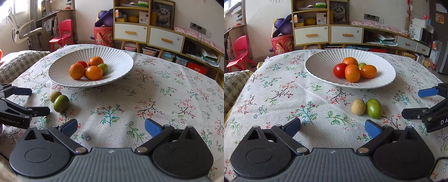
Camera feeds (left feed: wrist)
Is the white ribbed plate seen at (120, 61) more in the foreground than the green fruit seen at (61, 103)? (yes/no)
No.
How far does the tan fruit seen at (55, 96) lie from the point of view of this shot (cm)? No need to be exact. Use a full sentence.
Measured from the camera, the tan fruit seen at (55, 96) is 18 centimetres away.
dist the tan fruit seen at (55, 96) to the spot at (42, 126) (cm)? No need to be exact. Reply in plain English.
Straight-line distance, the tan fruit seen at (55, 96) to the spot at (42, 126): 6 centimetres.
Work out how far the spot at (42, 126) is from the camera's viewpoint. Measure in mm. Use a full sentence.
The distance from the camera to the spot at (42, 126) is 151 millimetres.
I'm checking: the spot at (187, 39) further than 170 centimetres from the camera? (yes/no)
No.
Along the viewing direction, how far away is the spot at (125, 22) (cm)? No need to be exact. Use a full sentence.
The range from the camera to the spot at (125, 22) is 91 centimetres.
